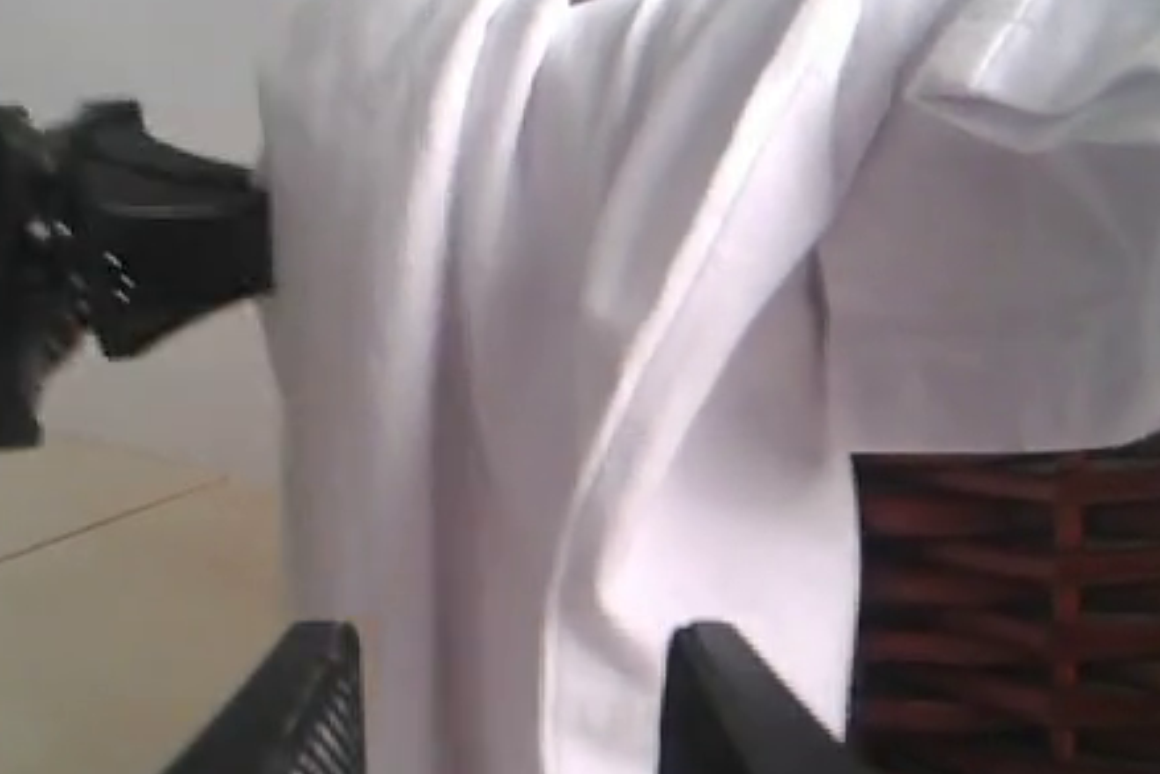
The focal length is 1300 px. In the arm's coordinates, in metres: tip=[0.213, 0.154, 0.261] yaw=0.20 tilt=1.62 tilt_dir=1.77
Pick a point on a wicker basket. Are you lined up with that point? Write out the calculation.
Wicker basket: at (1089, 645)
Spot straight below the gripper: below the picture
Error right in the picture ≈ 0.099 m
Error up in the picture ≈ 0.099 m
Picture right, in the arm's axes = (cos(yaw), sin(yaw)) = (cos(0.20), sin(0.20)) = (0.980, 0.199)
Picture up, in the arm's axes = (-sin(yaw), cos(yaw)) = (-0.199, 0.980)
Move = error right × picture right + error up × picture up = 0.099 × (0.980, 0.199) + 0.099 × (-0.199, 0.980) = (0.077, 0.117) m
Target = tip + move = (0.213, 0.154) + (0.077, 0.117) = (0.290, 0.271) m
Distance to move = √(0.077² + 0.117²) = 0.140 m
Lined up (within 0.02 m)? 0.140 ≥ 0.02, so no
